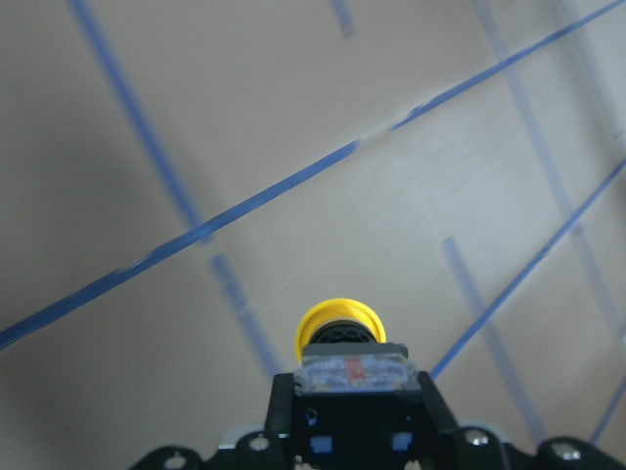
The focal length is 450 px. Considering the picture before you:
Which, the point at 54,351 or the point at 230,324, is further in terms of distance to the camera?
the point at 230,324

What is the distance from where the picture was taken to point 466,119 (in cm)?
58.4

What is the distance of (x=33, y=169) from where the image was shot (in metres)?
0.303

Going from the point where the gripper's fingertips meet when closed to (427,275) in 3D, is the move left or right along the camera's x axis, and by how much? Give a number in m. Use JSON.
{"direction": "right", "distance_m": 0.110}

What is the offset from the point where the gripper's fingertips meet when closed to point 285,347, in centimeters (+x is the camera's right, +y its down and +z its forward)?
(-3.9, 3.8, 22.5)

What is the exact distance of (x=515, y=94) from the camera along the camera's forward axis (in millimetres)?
663

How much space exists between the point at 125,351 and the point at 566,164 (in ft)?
2.259

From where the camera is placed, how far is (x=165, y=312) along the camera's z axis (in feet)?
1.101

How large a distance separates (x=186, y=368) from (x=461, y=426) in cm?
26.3

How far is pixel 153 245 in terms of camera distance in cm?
33.9

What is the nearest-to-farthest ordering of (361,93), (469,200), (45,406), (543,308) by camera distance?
(45,406), (361,93), (469,200), (543,308)

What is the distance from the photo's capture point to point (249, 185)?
393 millimetres

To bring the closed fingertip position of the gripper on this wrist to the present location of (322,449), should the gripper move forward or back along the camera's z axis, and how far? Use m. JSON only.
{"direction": "back", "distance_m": 0.036}

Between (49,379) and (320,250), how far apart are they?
0.234 m

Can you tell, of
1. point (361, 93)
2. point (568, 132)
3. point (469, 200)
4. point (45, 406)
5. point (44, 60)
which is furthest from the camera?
point (568, 132)

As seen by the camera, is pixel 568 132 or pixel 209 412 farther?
pixel 568 132

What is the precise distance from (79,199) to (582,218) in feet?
2.321

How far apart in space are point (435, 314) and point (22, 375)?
379 millimetres

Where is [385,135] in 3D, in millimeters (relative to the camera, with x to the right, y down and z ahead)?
(75, -108, 497)

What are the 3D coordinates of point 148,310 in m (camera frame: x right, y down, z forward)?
(-0.123, 0.056, 0.329)

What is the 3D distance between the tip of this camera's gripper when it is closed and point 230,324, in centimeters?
21.8

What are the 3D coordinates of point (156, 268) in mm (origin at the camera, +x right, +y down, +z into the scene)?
(-120, 26, 337)

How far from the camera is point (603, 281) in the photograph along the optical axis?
72.0 cm

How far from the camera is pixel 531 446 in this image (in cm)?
55.0

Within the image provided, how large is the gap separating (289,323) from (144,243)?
138 millimetres

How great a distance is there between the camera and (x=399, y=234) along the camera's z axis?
19.04 inches

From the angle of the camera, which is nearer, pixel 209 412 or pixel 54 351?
pixel 54 351
